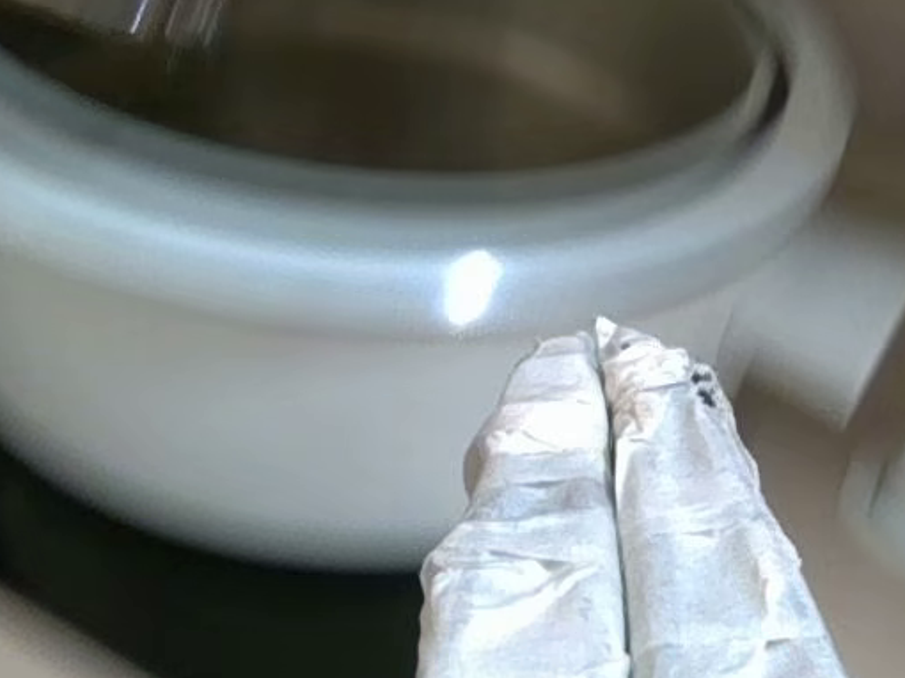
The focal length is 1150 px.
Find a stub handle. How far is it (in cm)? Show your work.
Pixel: (833, 311)
Endpoints: (752, 275), (893, 338)
Size in the image = sqrt((893 - 752)^2 + (338 - 275)^2) = 154 px
Real size ≈ 4.7 cm
Depth = focal length * real size / size in the image = 1150 * 4.7 / 154 = 35.1 cm
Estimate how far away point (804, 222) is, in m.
0.359
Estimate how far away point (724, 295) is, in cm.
34.7
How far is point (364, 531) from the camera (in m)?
0.356
